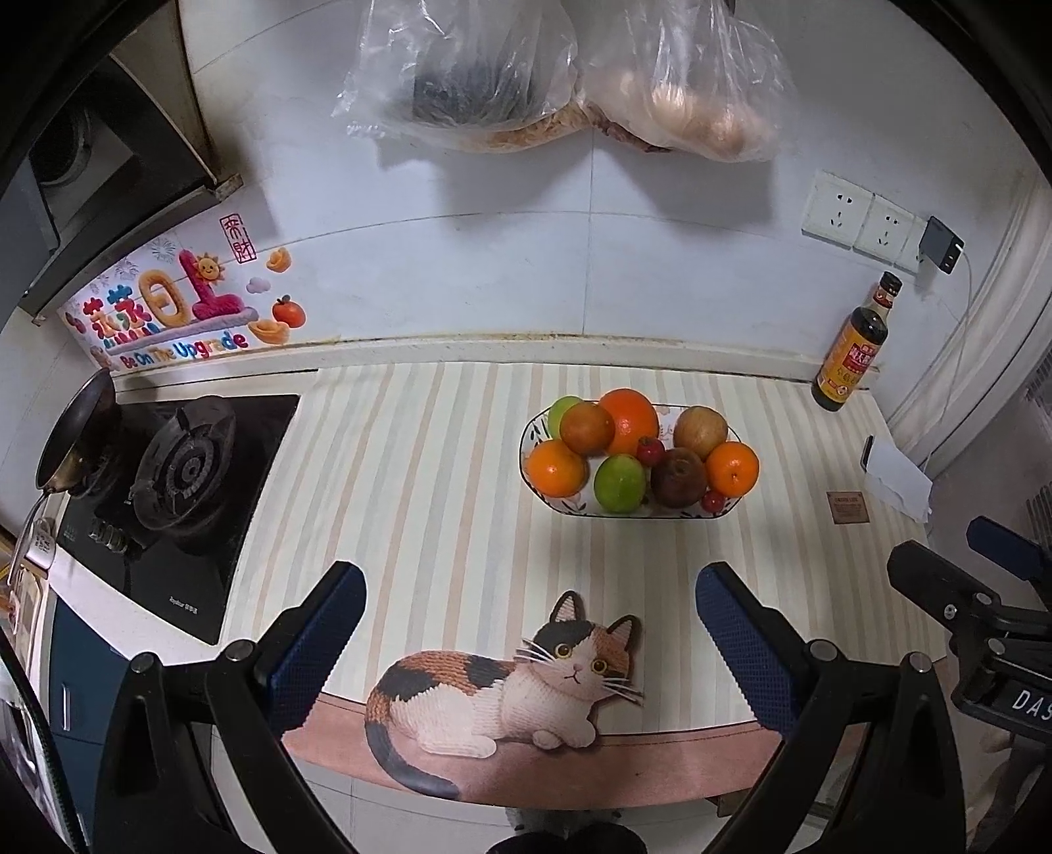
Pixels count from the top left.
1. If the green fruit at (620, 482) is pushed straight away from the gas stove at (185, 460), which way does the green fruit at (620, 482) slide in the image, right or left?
right
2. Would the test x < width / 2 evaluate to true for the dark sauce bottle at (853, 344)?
no
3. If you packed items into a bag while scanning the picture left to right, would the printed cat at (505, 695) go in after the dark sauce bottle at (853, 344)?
no
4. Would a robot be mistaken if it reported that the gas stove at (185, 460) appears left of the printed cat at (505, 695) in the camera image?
no
